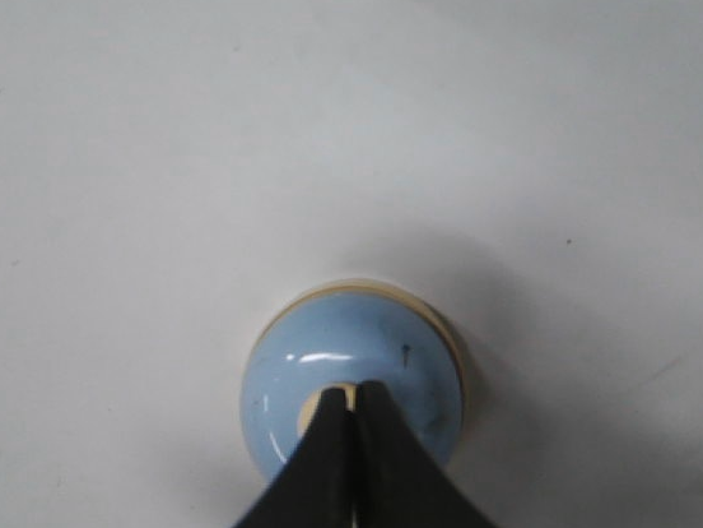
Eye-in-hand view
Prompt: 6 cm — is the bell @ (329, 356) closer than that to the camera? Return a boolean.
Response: False

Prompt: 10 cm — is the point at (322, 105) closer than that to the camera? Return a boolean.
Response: False

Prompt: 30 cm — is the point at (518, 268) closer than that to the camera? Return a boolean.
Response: True

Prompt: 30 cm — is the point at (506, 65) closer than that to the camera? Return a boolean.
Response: True

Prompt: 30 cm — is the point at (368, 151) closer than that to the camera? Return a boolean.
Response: True

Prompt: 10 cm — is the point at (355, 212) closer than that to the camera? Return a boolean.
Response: False

